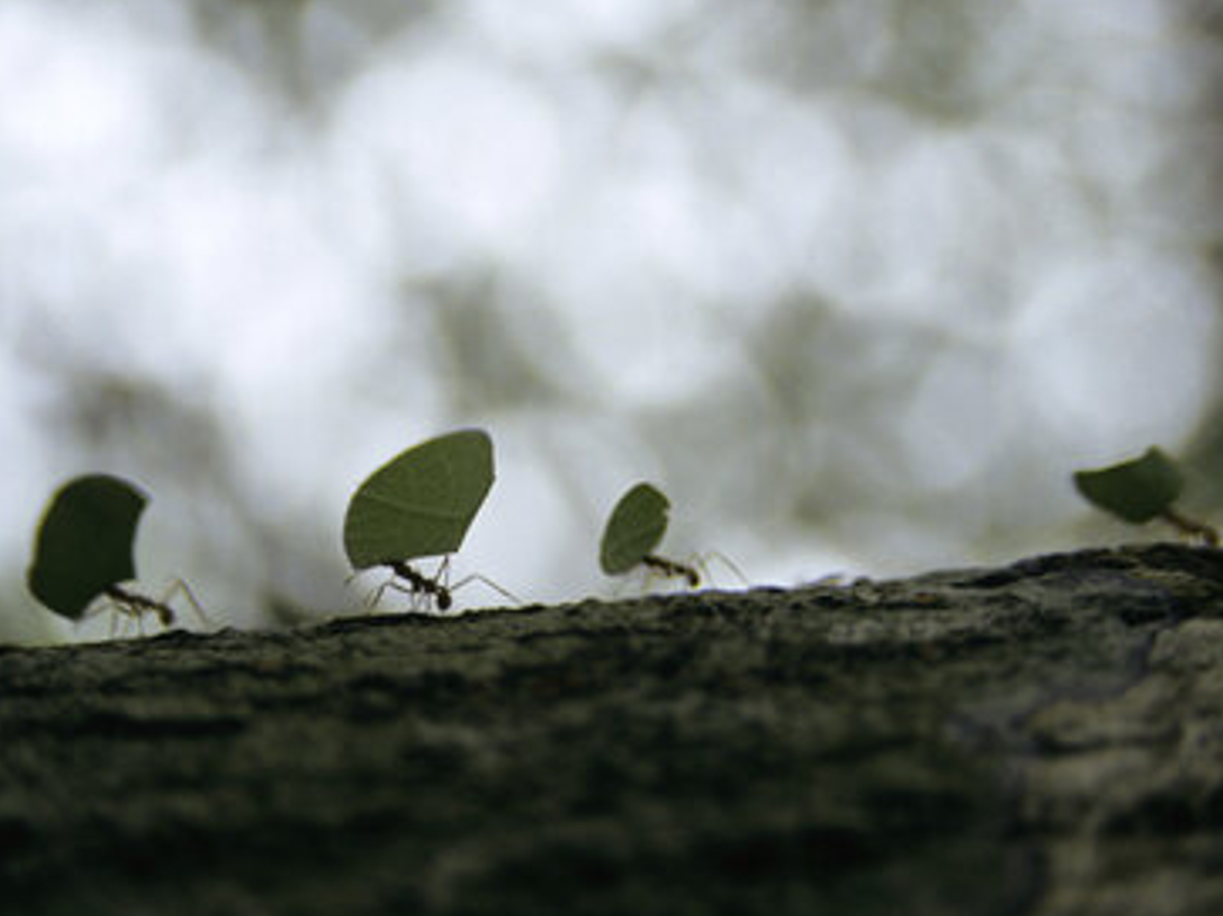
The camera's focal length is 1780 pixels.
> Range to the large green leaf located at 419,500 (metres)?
I'd say 0.164 m.
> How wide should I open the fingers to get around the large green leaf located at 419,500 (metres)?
I'd put it at 0.010 m.
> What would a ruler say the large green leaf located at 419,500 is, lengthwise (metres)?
It's about 0.017 m long.
